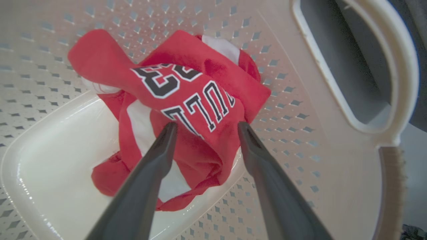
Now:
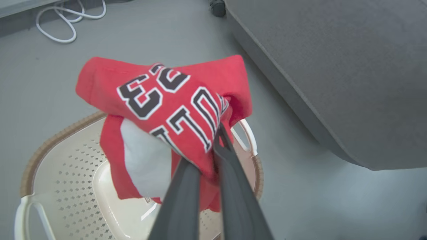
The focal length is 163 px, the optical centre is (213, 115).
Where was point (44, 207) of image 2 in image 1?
out of view
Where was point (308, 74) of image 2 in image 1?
out of view
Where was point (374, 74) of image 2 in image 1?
out of view
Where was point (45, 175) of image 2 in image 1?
out of view
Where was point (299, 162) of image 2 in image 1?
hidden
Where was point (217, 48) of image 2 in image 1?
out of view
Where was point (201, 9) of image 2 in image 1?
out of view
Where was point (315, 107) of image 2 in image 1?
out of view
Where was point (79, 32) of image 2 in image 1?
out of view
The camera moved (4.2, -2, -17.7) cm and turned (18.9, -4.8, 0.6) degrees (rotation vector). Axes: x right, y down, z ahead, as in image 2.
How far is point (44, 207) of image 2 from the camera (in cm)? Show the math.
In image 1: out of view, so can't triangulate
Estimated depth ≈ 19.2 cm
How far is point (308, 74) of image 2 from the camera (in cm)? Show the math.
In image 1: out of view, so can't triangulate
Estimated depth ≈ 31.7 cm
